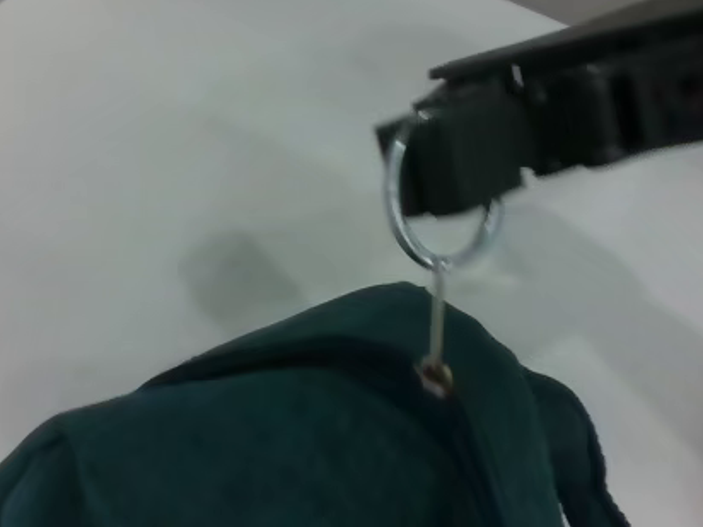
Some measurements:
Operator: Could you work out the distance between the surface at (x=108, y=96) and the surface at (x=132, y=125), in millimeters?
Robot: About 25 mm.
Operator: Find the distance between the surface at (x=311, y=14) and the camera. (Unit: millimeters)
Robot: About 657 mm.
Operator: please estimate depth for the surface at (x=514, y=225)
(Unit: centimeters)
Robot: About 56.9 cm.
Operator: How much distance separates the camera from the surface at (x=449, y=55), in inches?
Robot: About 26.0 in.
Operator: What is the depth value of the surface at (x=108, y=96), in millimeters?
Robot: About 565 mm.
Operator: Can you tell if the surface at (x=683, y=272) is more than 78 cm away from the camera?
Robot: No.
